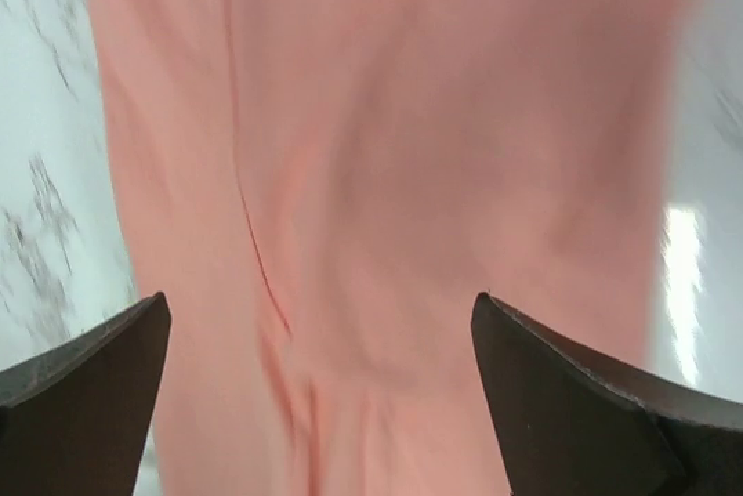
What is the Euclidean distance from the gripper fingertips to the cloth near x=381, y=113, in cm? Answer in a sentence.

Distance from the claw tips to the cloth near x=381, y=113 is estimated at 8.9 cm.

